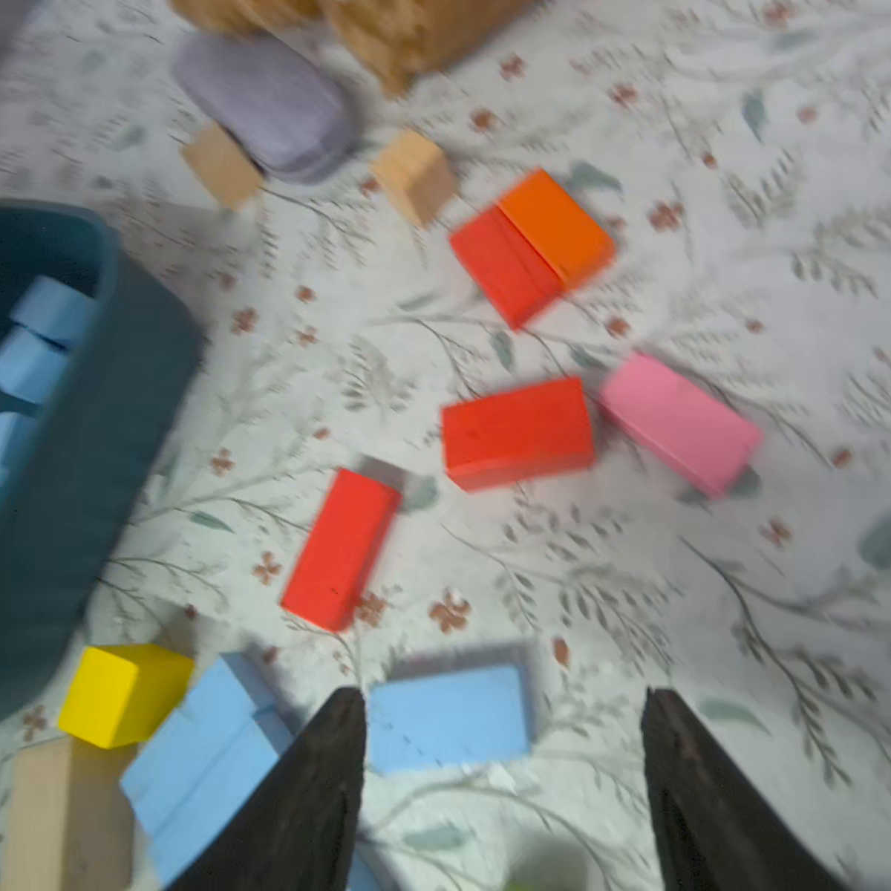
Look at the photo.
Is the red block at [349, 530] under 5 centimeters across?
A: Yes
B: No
A
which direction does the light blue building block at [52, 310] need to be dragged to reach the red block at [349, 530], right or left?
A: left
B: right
B
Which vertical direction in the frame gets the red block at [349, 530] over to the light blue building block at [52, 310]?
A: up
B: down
A
